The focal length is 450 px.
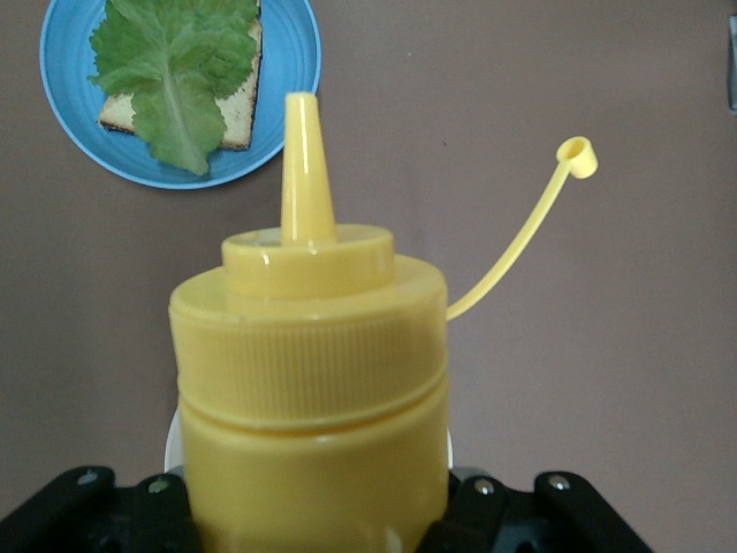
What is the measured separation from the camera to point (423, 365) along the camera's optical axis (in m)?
0.132

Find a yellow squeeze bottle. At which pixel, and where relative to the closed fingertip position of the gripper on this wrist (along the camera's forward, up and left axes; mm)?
(311,380), offset (-91, 43, -1)

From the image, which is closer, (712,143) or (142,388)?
(142,388)

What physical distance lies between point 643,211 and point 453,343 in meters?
0.190

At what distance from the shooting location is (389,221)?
345 millimetres

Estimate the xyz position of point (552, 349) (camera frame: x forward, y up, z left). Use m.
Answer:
(0.347, -0.056, -0.141)

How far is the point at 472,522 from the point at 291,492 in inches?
1.72

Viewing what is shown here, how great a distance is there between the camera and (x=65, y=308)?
326mm

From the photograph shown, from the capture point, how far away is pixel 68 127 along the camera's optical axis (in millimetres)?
310

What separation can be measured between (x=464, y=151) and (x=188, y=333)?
1.030ft

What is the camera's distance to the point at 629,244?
35.7 centimetres

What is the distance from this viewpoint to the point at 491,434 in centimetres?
34.0

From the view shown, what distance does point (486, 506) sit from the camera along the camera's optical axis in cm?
10.2

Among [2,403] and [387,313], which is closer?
[387,313]

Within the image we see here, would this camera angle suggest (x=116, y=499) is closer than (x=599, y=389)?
Yes

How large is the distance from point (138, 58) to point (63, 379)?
236 millimetres

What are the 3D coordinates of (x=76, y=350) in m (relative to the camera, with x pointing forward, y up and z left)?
(0.325, -0.053, 0.217)

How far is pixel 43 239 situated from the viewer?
0.328 m
